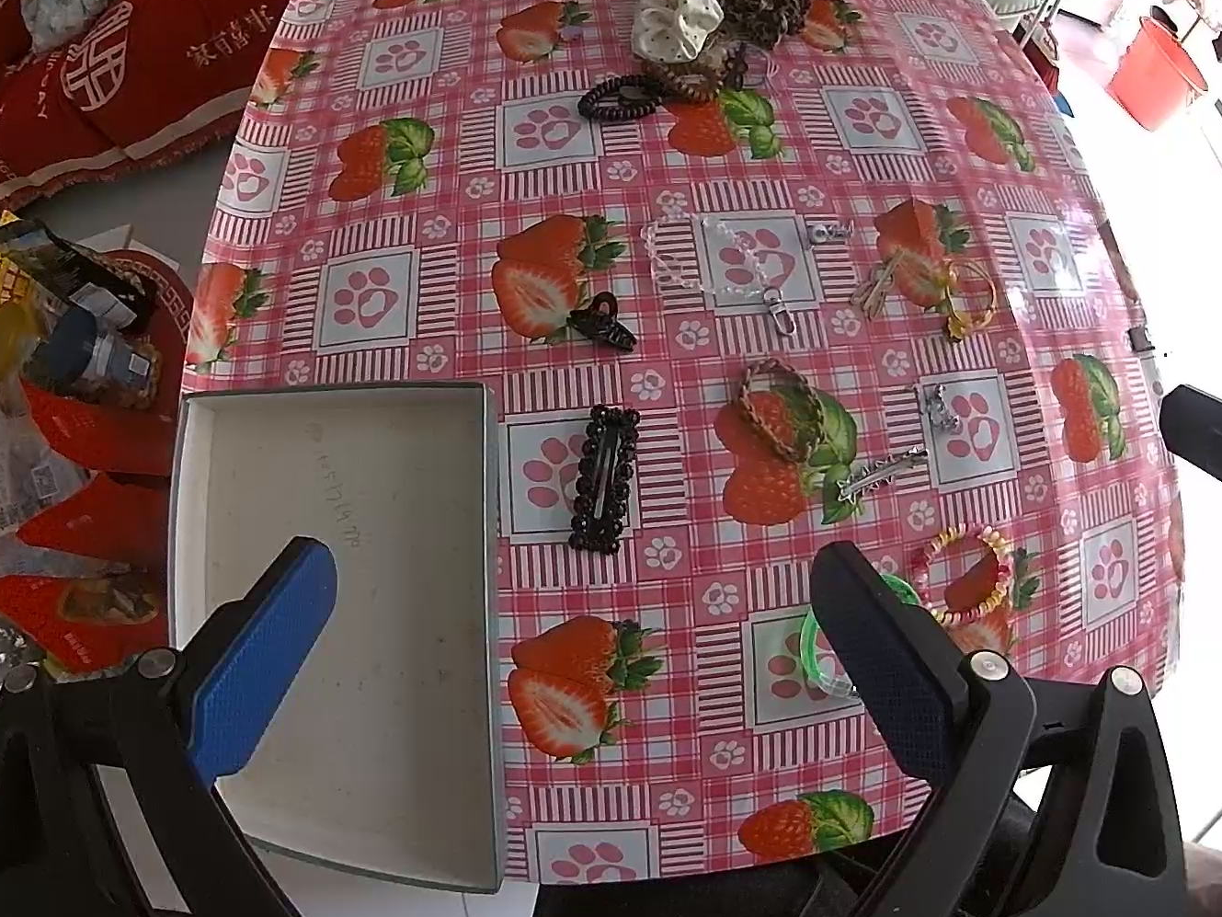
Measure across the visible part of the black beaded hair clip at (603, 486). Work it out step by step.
True size ≈ 8.0 cm
Endpoints: (595, 552), (613, 405)
Size in pixels = √((613 - 595)² + (552 - 405)²) = 148 px
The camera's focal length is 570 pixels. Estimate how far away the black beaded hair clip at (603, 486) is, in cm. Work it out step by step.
Distance from the camera = focal length · true size / size in pixels = 570 · 8.0 / 148 = 30.8 cm
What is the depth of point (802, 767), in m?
0.242
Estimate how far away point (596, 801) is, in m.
0.250
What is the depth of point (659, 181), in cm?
35.5
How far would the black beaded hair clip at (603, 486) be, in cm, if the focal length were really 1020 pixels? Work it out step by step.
Distance from the camera = focal length · true size / size in pixels = 1020 · 8.0 / 148 = 55.1 cm
